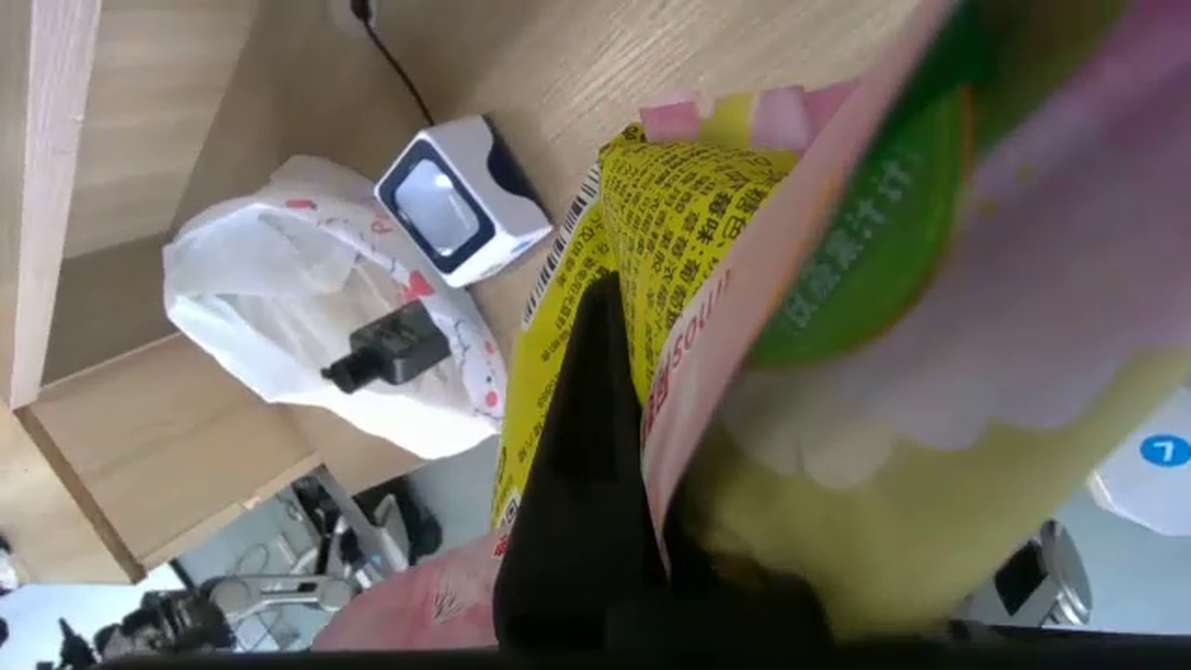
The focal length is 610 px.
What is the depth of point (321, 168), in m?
0.600
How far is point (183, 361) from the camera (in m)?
0.866
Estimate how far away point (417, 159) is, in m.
0.454
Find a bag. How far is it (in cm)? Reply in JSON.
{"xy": [294, 263], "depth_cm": 64.6}
